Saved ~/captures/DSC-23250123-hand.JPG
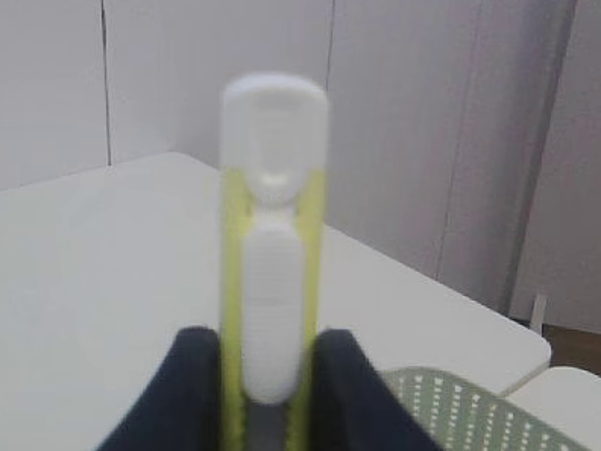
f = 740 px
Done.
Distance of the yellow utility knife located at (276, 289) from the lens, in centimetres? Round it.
10

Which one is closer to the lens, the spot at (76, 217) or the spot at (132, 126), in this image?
spot at (76, 217)

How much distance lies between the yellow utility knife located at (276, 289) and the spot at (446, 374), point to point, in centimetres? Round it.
40

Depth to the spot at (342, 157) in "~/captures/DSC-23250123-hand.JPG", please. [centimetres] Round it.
132

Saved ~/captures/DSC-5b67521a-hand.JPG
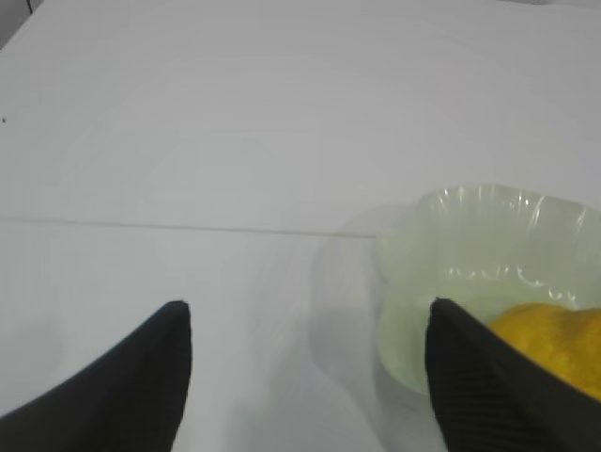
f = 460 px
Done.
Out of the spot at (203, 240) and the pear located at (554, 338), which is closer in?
pear located at (554, 338)

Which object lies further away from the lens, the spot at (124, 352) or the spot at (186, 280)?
spot at (186, 280)

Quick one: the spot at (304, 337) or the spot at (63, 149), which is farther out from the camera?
spot at (63, 149)

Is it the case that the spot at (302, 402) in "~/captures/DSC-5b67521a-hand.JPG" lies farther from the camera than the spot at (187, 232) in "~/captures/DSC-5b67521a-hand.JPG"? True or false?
false

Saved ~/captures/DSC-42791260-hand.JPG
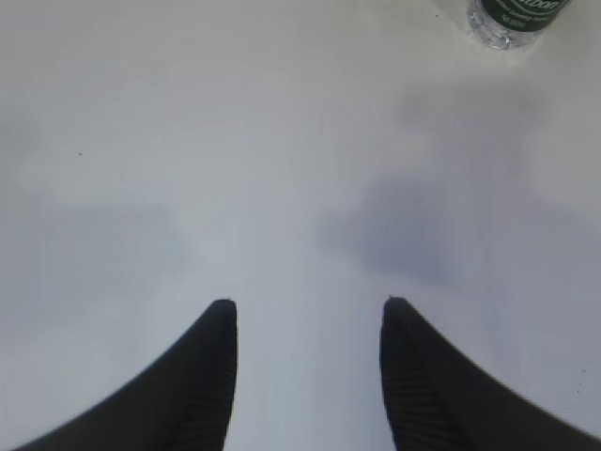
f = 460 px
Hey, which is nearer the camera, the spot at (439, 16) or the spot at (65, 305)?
spot at (65, 305)

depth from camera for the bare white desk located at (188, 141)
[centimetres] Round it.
32

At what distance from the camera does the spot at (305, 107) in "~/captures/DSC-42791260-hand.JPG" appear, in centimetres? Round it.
33

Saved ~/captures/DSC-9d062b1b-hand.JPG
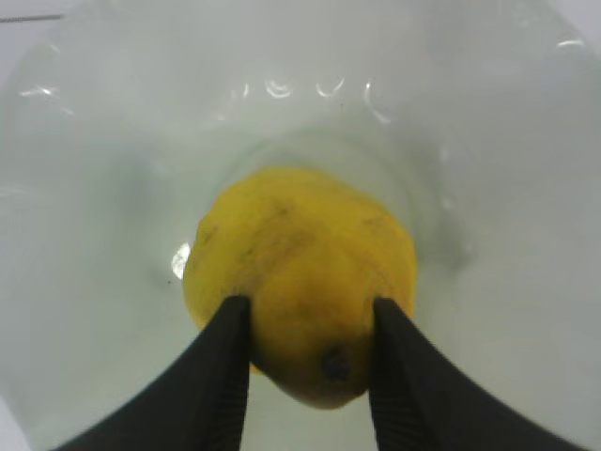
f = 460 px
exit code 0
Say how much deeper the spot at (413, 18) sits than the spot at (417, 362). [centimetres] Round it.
10

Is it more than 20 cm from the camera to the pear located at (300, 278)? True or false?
false

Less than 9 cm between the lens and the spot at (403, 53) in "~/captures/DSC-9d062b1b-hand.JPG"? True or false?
false

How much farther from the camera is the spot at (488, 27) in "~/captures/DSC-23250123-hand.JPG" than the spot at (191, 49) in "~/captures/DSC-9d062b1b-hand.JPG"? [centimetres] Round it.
128

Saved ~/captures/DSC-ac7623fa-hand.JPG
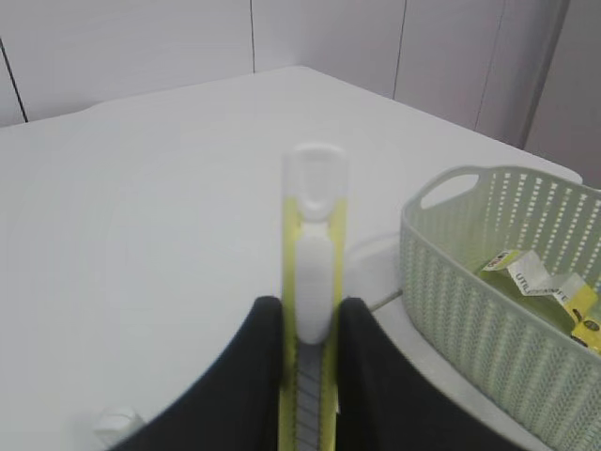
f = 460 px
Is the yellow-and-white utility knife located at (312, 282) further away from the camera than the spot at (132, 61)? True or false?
false

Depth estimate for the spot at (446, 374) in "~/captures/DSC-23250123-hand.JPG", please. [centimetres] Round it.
48

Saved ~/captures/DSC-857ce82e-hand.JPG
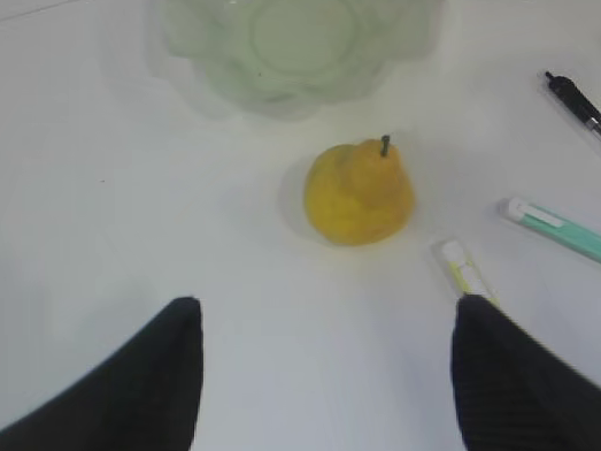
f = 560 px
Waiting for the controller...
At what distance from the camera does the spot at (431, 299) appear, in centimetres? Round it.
39

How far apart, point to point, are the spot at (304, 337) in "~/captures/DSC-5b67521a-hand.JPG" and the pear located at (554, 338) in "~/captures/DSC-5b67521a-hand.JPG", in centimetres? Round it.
14

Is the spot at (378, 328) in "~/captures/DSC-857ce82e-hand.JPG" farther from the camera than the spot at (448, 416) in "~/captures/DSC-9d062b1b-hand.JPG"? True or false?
true

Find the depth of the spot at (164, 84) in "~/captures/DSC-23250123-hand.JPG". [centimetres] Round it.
101

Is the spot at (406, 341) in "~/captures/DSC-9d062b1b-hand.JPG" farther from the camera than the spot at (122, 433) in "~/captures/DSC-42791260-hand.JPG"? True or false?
true

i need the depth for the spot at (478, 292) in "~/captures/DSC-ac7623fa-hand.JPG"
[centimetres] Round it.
27

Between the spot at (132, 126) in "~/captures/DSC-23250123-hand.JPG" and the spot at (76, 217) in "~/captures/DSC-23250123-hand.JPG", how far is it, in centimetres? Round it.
20

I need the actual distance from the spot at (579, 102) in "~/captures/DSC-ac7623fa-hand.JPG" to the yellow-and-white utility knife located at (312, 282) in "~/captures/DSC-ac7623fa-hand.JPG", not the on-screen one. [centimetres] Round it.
164

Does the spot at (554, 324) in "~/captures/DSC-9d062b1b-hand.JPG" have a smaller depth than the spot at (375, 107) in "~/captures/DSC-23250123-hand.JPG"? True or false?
true

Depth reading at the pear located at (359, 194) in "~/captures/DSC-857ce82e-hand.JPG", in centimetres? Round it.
35

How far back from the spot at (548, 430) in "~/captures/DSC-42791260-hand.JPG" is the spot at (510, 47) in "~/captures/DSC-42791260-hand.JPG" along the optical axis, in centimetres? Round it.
27

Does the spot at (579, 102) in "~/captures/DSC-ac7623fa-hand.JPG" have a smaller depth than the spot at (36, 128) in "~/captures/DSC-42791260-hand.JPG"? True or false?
false

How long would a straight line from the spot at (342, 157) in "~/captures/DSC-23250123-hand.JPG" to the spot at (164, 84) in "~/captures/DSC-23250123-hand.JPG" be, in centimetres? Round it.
41

